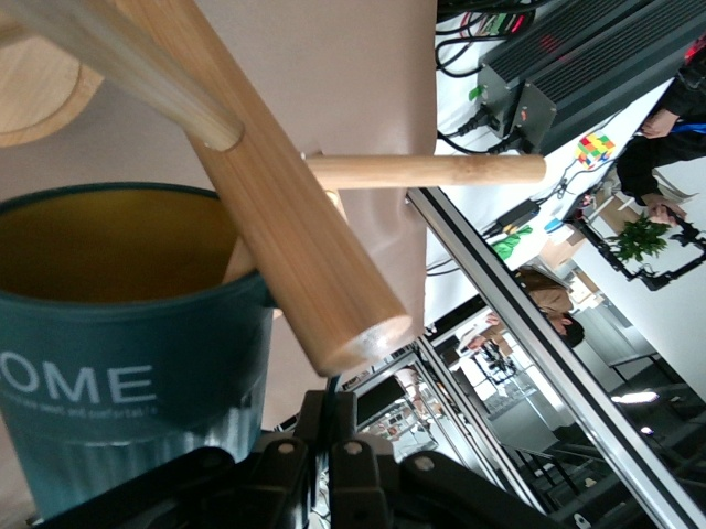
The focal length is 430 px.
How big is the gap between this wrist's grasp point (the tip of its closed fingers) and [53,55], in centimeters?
28.7

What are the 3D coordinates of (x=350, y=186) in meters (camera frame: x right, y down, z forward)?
(-0.002, -0.025, 0.128)

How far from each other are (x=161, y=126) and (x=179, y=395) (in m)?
0.322

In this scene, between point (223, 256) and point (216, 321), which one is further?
point (223, 256)

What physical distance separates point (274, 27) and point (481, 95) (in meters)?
0.345

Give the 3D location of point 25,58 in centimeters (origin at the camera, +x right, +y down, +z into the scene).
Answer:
(-20.3, -12.9, 26.1)

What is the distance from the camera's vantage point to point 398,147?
56.2cm

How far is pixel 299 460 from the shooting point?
0.113 m

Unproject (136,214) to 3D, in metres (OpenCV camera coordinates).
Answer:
(-0.075, -0.019, 0.144)

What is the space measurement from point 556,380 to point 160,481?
0.536 meters

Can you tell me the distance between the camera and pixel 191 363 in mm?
103

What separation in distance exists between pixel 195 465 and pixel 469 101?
0.606m

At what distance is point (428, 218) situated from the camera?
64.7cm

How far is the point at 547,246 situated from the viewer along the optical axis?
66.74 inches

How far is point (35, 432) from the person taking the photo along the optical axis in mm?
103

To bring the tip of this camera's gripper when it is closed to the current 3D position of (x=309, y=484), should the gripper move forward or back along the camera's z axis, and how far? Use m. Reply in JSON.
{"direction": "back", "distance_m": 0.041}

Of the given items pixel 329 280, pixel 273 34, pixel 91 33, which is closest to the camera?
pixel 91 33

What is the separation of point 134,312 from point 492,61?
0.557 metres

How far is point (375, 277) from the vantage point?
93 mm

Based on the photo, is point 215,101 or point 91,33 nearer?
point 91,33

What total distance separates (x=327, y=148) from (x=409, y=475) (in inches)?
17.29

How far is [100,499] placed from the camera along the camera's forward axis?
95 millimetres

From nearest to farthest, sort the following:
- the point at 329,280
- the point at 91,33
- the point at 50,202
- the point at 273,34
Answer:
the point at 91,33 < the point at 329,280 < the point at 50,202 < the point at 273,34

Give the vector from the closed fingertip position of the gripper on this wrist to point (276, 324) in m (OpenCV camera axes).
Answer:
(-0.151, 0.049, 0.697)

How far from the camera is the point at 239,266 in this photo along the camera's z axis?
113 millimetres

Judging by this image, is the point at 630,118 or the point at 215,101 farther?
the point at 630,118

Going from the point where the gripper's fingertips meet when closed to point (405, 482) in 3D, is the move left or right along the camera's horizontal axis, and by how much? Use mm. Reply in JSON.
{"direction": "right", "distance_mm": 23}
